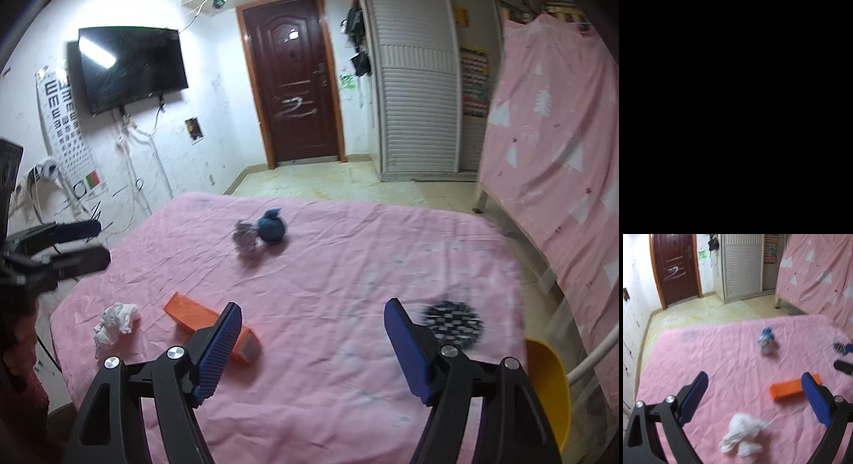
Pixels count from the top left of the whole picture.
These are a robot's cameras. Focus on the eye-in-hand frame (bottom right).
I'd like the distance from the camera to the crumpled white tissue at [743, 435]. I need it in millimeters. 130
Is the point at [724, 303] nearer the camera than the pink-covered table at [722, 355] is? Yes or no? No.
For this image, determine the depth of the orange box at [793, 388]. I need it in millimeters. 175
